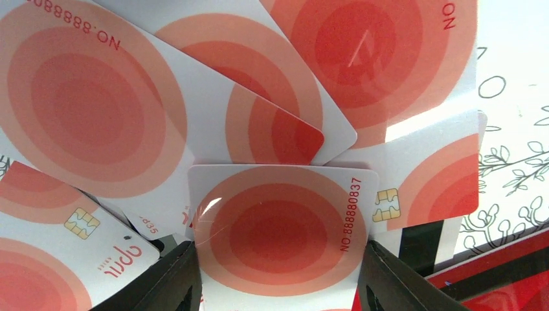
> Along the viewing direction, how far away is point column 177, row 187?
Approximately 85 mm
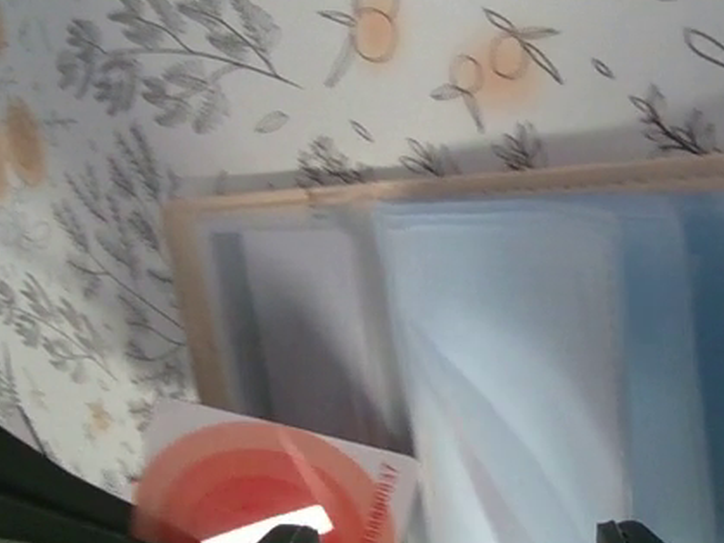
> Along the viewing direction, how far away is point column 370, row 488?
Approximately 148 mm
